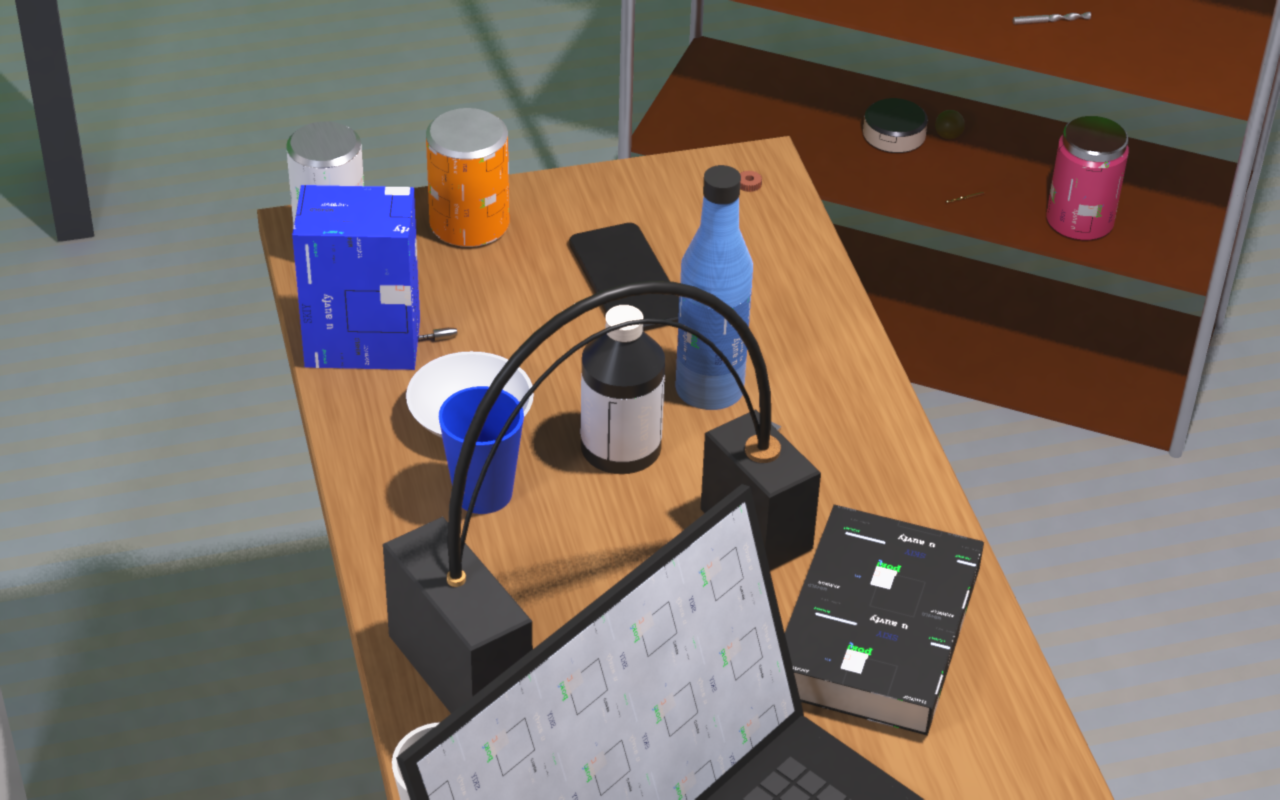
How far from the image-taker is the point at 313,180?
2.181 m

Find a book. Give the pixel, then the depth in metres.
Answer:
(881, 617), 1.915 metres

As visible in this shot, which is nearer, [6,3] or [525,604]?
[525,604]

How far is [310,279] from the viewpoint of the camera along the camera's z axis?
6.841 feet

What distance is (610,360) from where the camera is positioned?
1.999 m

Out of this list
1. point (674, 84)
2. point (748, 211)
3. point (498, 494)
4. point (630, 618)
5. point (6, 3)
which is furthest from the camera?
point (6, 3)

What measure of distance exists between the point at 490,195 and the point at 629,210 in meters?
0.151

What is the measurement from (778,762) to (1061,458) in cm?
156.1

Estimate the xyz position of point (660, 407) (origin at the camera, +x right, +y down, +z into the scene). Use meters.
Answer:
(0.017, 0.006, 2.045)

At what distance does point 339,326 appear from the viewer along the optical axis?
6.959 feet

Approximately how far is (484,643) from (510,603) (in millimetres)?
42

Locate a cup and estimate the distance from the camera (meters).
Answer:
[505, 457], 1.986 meters

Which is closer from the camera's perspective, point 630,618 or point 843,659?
point 630,618

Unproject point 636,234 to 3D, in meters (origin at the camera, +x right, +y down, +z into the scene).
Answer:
(-0.003, -0.153, 2.286)

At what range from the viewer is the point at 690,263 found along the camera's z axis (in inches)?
80.25

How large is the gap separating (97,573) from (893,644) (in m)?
1.509

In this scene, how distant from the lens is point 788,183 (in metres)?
2.360

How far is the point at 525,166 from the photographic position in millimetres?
3748

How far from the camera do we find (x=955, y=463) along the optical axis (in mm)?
3302
